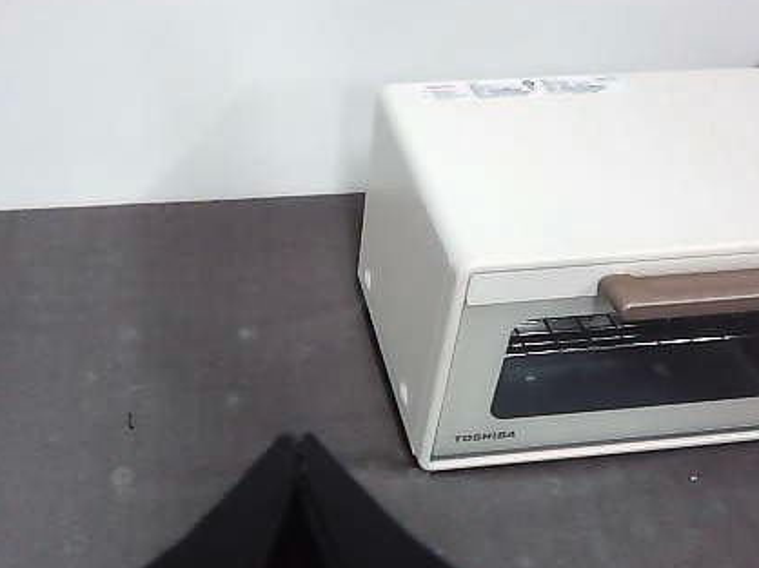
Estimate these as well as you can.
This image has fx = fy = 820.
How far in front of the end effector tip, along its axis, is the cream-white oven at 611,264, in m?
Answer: 0.322 metres
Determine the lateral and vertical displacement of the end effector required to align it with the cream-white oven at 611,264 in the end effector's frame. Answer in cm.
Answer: 17.0 centimetres right and 6.9 centimetres down
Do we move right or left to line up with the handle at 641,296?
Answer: Right
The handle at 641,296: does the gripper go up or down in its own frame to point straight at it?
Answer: Down
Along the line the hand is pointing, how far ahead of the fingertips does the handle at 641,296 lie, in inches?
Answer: 12.2 inches
